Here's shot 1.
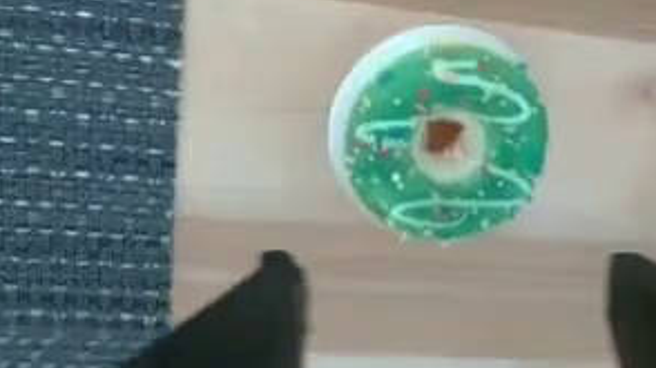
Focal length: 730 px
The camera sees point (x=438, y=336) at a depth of 19.4 cm.
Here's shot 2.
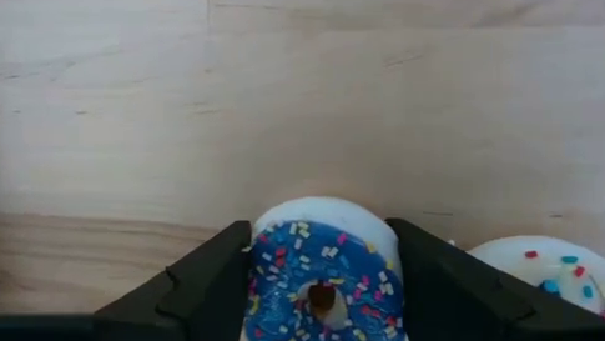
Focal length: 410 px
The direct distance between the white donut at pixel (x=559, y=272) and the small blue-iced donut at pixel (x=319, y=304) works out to 5.2 cm.
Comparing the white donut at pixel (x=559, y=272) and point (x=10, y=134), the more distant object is point (x=10, y=134).
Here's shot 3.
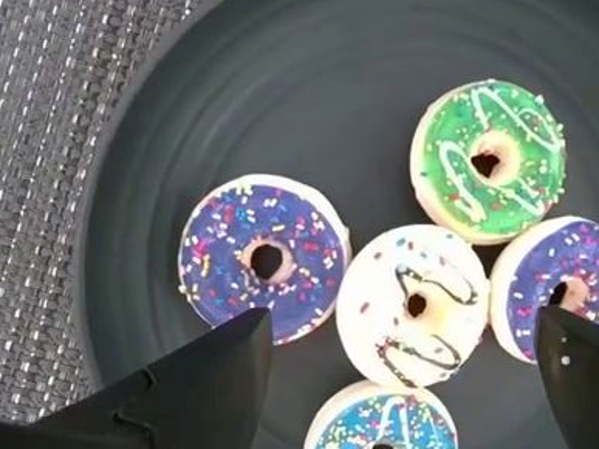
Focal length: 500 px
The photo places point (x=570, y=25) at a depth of 14.7 cm.
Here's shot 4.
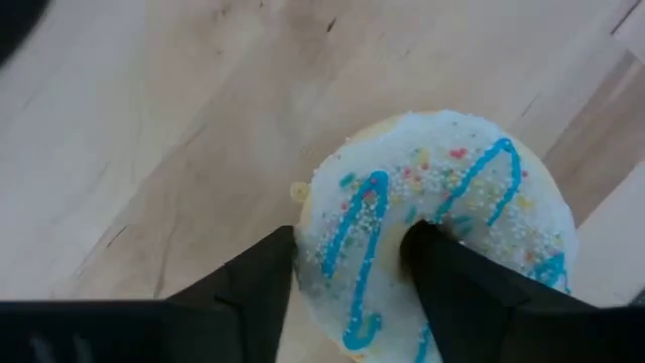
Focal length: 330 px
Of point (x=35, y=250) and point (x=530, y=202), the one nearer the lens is point (x=530, y=202).
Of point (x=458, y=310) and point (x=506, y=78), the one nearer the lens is point (x=458, y=310).
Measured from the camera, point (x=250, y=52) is 11.3 cm away.
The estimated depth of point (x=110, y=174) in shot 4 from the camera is 11.9 cm.
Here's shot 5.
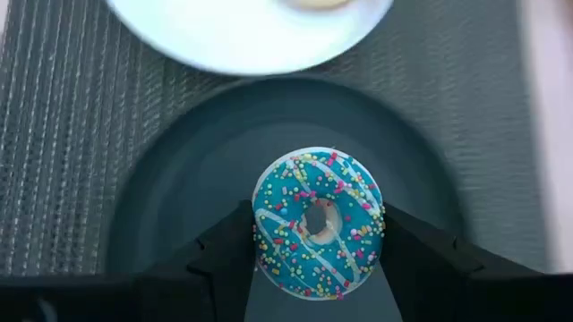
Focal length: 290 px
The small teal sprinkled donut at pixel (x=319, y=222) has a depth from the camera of 9.3 cm.
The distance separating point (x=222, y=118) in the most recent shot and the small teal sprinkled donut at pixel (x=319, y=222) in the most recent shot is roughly 9.6 cm.
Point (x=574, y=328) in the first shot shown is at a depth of 19.7 cm.
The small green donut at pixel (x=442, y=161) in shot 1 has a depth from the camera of 15.9 cm.
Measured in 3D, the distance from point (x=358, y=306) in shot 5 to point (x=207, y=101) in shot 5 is 14.1 cm.
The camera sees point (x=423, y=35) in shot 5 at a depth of 20.5 cm.
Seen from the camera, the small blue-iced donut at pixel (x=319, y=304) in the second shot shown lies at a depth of 9.8 cm.
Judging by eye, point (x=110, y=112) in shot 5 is 17.3 cm from the camera.
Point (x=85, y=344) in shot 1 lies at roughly 18.5 cm from the camera.
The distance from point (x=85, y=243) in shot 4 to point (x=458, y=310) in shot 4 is 13.0 cm.
